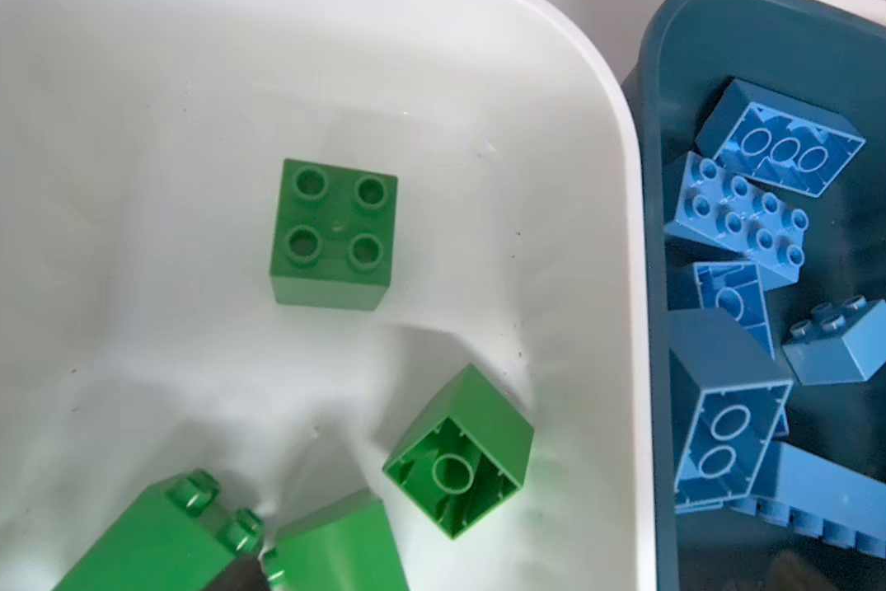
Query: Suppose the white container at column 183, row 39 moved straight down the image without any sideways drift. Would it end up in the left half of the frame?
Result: yes
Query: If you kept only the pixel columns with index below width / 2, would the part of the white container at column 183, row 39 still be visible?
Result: yes
